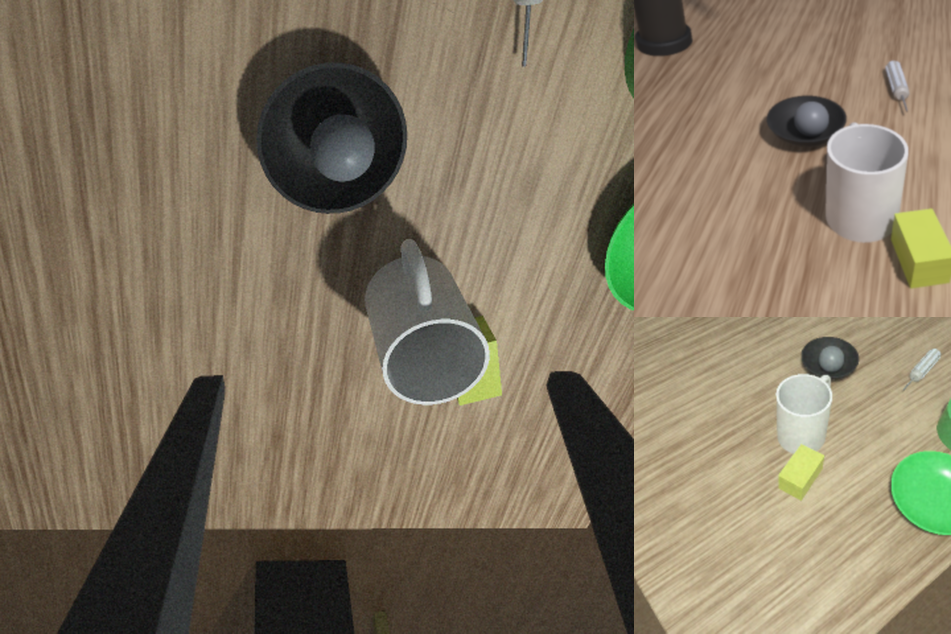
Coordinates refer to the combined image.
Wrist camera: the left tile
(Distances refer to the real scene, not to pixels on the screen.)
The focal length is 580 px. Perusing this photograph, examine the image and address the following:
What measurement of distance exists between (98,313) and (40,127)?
5.84 inches

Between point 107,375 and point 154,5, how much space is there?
0.296 m

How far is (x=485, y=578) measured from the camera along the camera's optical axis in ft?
7.368

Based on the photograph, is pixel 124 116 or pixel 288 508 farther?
pixel 288 508

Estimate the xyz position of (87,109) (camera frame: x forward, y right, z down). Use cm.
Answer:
(38.9, -15.0, -13.6)

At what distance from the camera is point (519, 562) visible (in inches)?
86.77

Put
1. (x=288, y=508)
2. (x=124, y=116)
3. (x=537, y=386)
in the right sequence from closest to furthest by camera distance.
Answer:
1. (x=124, y=116)
2. (x=537, y=386)
3. (x=288, y=508)

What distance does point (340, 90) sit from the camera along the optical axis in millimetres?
386

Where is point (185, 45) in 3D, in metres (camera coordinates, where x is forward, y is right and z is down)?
(0.371, -0.083, -0.171)

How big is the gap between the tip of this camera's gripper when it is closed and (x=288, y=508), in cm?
55.1

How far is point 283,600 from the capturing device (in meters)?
1.954

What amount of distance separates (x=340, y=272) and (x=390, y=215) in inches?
2.45

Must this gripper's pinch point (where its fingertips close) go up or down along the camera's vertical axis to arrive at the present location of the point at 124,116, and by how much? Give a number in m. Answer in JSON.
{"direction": "up", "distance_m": 0.145}

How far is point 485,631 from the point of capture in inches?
97.24

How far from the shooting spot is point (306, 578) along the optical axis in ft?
6.645

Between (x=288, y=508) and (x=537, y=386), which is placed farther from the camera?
(x=288, y=508)

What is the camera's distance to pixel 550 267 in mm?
481

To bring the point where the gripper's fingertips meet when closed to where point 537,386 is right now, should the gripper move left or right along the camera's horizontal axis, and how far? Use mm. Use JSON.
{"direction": "right", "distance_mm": 198}

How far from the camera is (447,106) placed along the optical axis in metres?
0.402

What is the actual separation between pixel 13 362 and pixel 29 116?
0.211 metres

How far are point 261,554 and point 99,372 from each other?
173.5cm

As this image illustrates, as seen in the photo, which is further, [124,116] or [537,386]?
[537,386]

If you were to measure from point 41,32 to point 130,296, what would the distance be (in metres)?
0.191

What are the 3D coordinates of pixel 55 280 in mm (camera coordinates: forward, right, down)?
(457, -202, -28)

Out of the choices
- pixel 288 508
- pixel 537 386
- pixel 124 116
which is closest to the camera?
pixel 124 116

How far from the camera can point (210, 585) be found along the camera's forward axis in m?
2.130
